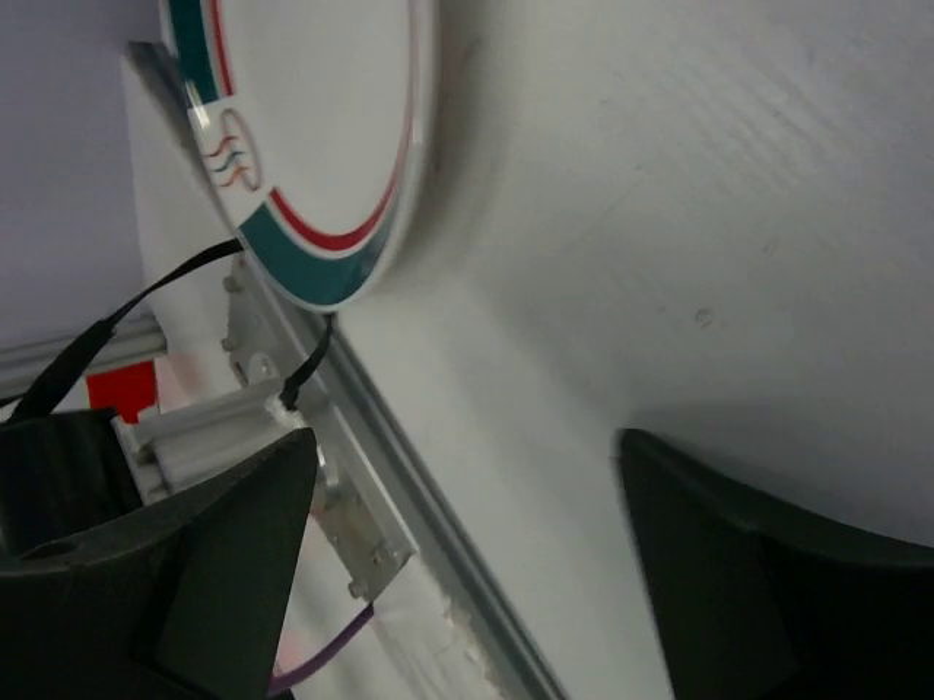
How far ahead along the tool axis is the teal plate @ (314, 131) from the TCP (centimeters)? -> About 13.1 centimetres, forward only.
